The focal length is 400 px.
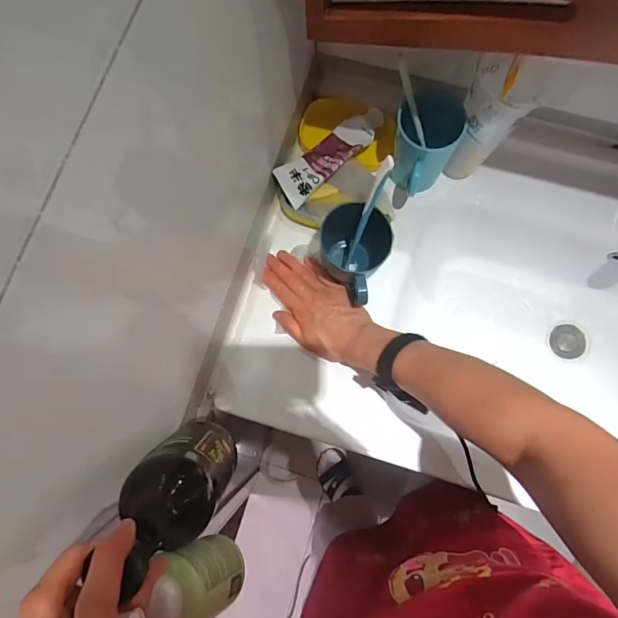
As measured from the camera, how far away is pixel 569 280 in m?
0.644

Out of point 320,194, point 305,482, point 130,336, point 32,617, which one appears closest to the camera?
point 32,617

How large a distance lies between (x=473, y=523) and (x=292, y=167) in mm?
524

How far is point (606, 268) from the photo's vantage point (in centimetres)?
64.9

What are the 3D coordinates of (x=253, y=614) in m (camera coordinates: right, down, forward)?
(-0.157, 0.869, 1.134)

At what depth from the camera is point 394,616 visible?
31.3cm

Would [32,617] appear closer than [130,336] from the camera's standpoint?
Yes

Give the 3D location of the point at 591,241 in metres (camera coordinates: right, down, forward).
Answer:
(0.420, -0.100, 0.592)

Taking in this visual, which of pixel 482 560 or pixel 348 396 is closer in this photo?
pixel 482 560

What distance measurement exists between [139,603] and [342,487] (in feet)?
3.415

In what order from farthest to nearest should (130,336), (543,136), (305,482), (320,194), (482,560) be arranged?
(305,482) > (543,136) > (320,194) > (130,336) > (482,560)

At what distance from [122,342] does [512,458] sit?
0.442 m

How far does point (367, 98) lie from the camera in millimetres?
564

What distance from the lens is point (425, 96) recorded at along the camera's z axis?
1.629ft

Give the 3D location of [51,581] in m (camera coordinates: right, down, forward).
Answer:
(-0.142, 0.150, 0.223)

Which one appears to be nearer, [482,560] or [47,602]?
[47,602]

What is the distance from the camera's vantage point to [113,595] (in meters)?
0.222

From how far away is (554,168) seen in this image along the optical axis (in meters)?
0.672

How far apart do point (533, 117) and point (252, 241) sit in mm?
518

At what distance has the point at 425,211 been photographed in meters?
0.587

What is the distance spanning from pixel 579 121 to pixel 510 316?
31.6 cm

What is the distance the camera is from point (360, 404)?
534 millimetres

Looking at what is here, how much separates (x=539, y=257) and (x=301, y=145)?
412mm
